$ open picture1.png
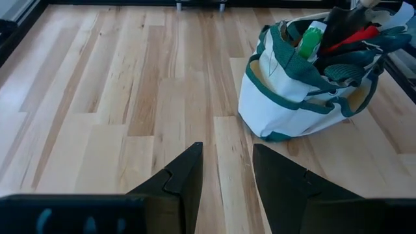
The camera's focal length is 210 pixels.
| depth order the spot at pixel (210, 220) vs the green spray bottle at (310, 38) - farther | the spot at pixel (210, 220) |
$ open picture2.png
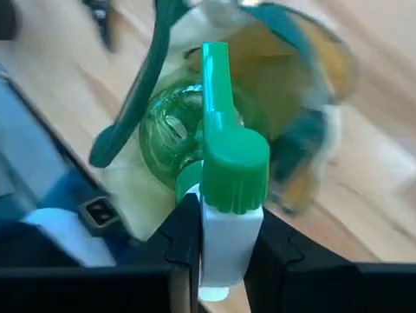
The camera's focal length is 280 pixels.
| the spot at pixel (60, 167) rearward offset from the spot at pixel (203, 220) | 386 millimetres |
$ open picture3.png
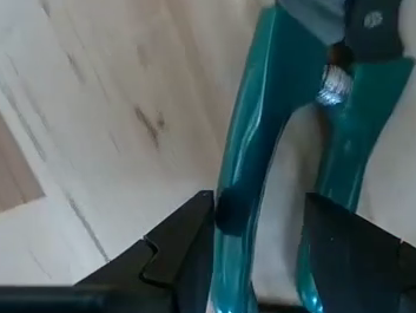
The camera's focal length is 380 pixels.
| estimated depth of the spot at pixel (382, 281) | 61 millimetres |
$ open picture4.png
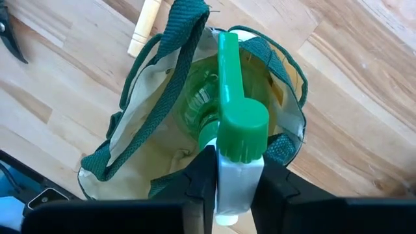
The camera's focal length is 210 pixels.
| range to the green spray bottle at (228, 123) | 68 millimetres |
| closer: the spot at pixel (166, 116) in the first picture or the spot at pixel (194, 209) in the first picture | the spot at pixel (194, 209) in the first picture |
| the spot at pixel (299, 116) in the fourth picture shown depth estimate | 123 millimetres |
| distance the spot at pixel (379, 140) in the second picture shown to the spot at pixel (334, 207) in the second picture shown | 79 millimetres |
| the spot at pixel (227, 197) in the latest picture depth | 81 millimetres |
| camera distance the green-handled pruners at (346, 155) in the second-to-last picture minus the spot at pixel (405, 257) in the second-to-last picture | 48 millimetres |
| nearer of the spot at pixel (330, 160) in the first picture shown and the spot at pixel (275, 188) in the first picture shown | the spot at pixel (275, 188) in the first picture shown |
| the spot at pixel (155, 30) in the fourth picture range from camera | 264 millimetres |
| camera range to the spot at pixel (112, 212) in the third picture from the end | 413 millimetres |
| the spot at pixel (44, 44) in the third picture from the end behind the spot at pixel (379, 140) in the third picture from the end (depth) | 162 millimetres |
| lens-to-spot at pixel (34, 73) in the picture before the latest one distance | 108 millimetres |
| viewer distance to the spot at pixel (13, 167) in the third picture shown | 116 millimetres |
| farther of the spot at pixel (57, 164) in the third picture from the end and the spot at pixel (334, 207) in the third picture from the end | the spot at pixel (57, 164) in the third picture from the end |
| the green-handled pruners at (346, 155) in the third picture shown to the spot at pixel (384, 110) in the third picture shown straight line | 18 millimetres |
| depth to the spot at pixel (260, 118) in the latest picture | 69 millimetres |
